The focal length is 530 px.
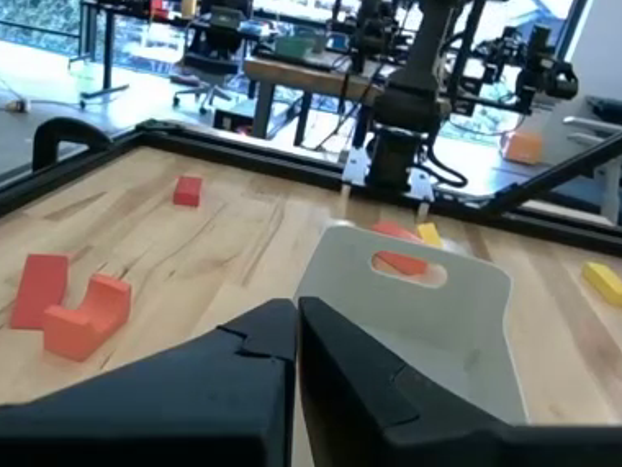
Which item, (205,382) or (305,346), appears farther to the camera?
(305,346)

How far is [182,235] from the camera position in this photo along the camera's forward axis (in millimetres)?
530

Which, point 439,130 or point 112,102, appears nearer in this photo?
point 439,130

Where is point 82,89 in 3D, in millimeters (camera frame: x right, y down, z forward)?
(-1874, -1183, 4138)

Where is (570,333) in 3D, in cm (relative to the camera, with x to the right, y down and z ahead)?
(23.8, 9.2, 52.2)

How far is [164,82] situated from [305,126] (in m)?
2.231

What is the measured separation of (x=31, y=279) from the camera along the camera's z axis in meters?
0.370

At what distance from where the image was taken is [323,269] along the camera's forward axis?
397 mm

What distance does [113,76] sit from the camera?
14.920ft

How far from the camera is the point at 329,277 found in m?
0.415

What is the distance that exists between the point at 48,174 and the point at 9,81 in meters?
4.226

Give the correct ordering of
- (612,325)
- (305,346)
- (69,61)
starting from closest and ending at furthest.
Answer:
(305,346), (612,325), (69,61)

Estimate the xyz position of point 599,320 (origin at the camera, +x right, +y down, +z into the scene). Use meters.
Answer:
(0.282, 0.086, 0.558)

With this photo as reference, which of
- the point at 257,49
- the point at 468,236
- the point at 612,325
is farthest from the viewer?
the point at 257,49

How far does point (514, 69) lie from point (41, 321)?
86.42 inches

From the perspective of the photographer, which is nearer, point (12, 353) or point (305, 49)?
point (12, 353)

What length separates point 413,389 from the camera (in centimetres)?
6.9

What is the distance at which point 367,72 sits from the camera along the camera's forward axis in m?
2.049

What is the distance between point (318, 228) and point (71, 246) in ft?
0.909

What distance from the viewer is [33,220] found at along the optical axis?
0.485 metres

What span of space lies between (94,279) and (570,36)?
462.8 cm

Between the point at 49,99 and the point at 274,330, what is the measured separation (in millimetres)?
4318

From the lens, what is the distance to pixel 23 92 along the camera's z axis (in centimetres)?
382.2
